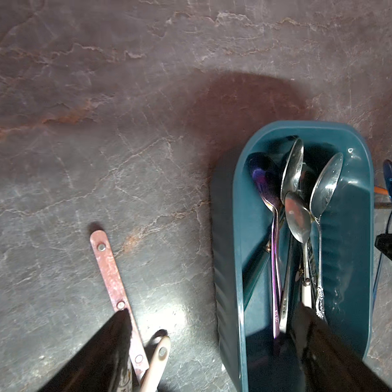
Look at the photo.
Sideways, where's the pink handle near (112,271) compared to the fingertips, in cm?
Left: 7.7 centimeters
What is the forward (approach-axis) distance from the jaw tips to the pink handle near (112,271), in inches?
Around 2.5 inches
